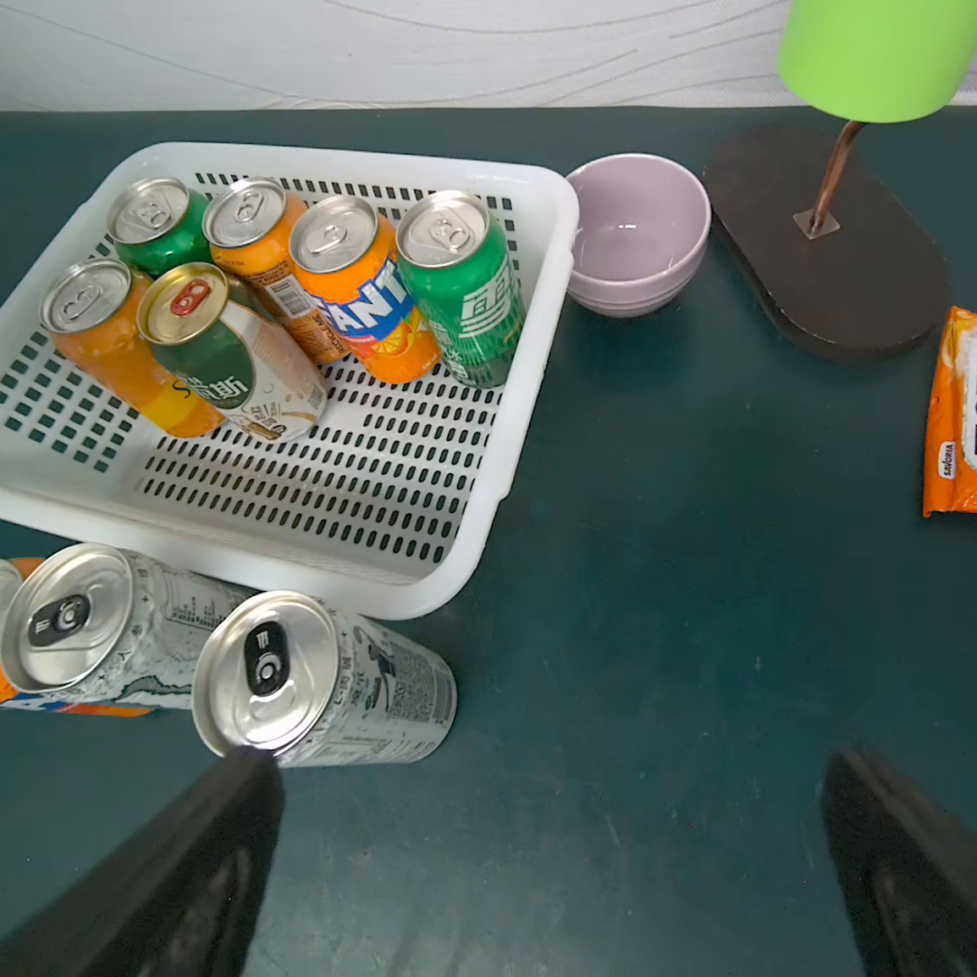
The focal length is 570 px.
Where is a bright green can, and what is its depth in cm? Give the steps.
Location: (458, 273)
Endpoints: (421, 312), (512, 266)
Size in the image = sqrt((512 - 421)^2 + (312 - 266)^2) = 102 px
Real size ≈ 6.0 cm
Depth = focal length * real size / size in the image = 570 * 6.0 / 102 = 33.5 cm
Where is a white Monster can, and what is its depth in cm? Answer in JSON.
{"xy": [322, 689], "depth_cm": 20.0}
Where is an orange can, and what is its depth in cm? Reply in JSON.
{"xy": [345, 255], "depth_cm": 32.8}
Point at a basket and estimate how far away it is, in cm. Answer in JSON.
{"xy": [350, 516], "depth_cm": 38.7}
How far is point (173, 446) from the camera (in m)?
0.435
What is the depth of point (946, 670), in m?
0.308
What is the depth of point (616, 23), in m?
0.496
